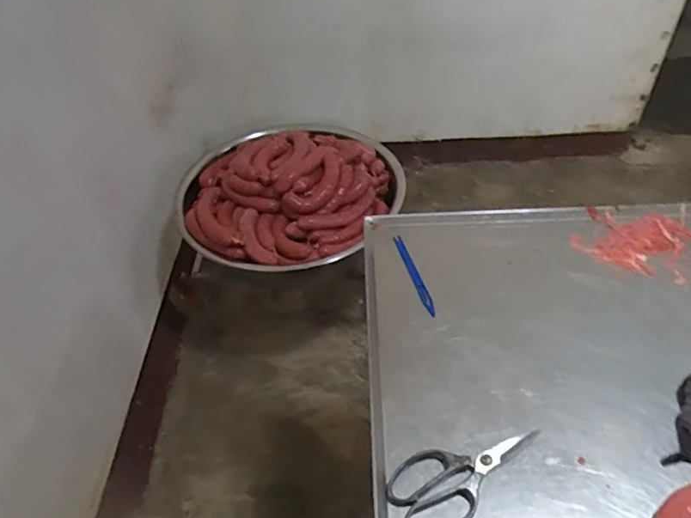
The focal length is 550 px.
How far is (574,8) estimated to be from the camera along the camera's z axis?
2.148 m

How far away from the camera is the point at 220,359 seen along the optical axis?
167.7 centimetres

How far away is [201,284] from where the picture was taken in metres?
1.715

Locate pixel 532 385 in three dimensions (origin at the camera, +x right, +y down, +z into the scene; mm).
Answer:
(255, 172, 756)

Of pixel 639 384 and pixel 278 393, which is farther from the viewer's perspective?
pixel 278 393

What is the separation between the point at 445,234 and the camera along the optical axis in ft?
3.048

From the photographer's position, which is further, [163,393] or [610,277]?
[163,393]

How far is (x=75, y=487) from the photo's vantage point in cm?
114.1

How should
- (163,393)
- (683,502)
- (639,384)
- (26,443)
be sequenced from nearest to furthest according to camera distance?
(683,502), (639,384), (26,443), (163,393)

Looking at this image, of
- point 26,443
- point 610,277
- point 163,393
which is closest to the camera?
point 610,277

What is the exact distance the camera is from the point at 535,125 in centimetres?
233.6

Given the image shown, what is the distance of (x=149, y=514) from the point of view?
134.1 centimetres

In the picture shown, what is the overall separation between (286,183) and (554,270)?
769 millimetres

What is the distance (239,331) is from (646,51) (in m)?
1.822

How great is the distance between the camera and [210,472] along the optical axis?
1.448 m

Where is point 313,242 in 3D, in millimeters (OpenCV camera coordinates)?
(-83, -42, 1397)

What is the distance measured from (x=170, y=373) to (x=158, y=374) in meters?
0.073

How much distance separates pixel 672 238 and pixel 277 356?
1.145 m

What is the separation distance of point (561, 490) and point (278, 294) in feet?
3.962

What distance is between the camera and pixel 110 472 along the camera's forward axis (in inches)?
49.32

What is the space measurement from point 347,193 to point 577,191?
4.067 ft

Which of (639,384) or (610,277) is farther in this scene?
(610,277)

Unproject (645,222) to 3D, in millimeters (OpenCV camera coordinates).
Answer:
(513, -62, 943)
